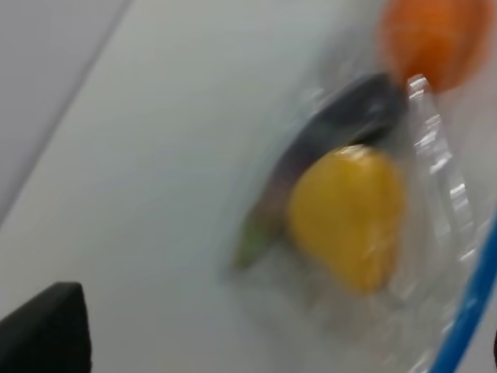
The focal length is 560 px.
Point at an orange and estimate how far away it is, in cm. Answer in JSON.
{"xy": [436, 24], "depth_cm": 36.9}
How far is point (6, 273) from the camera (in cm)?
46.9
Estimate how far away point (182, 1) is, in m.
0.518
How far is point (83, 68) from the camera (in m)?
0.532
